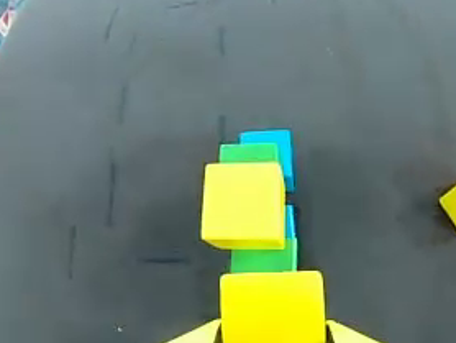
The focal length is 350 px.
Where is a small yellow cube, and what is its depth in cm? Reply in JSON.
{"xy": [273, 322], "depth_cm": 10.7}
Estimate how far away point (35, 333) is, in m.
0.203
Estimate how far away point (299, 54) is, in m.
0.257
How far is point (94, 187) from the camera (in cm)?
23.5
